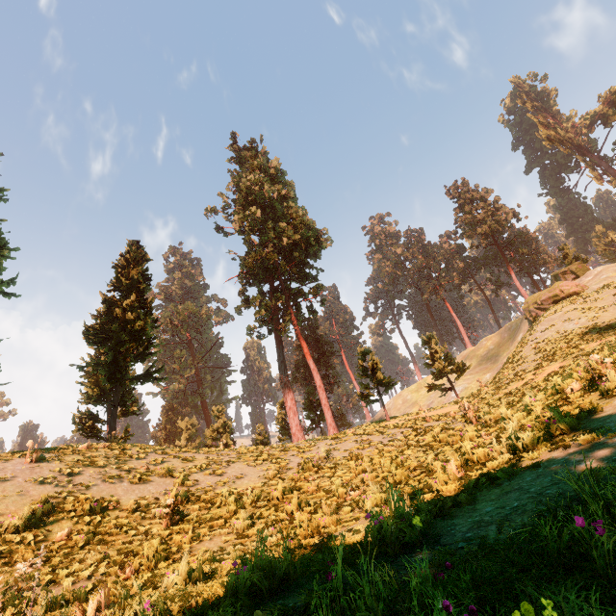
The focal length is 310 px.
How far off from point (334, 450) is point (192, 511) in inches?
264

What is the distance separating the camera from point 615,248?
197 ft

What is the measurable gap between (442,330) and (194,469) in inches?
2907

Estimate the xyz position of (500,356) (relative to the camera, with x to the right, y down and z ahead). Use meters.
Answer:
(27.55, 6.97, 44.19)

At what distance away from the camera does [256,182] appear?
3462 cm

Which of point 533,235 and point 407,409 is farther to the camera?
point 533,235

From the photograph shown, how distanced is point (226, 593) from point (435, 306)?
82591mm

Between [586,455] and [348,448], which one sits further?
[348,448]

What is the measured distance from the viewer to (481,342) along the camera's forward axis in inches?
2116

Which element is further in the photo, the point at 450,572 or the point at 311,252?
the point at 311,252

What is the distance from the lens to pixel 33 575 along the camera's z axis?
20.1ft

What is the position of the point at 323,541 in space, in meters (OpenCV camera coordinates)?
(0.22, 3.21, 4.24)

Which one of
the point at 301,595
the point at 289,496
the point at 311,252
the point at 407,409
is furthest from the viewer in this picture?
the point at 407,409

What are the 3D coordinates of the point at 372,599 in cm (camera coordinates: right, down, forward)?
(39, 179, 189)

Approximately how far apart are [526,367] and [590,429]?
19.4 m

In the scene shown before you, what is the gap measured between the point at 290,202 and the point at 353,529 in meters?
37.3

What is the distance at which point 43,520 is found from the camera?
8.17m

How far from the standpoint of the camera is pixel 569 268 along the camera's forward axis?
40.2 meters

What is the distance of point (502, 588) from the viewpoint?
6.12ft

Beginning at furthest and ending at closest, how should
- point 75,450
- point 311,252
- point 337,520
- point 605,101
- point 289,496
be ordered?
point 605,101, point 311,252, point 75,450, point 289,496, point 337,520

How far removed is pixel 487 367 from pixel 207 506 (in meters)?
45.7

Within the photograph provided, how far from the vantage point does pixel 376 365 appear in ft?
81.4

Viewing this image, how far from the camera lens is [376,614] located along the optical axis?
6.15 feet
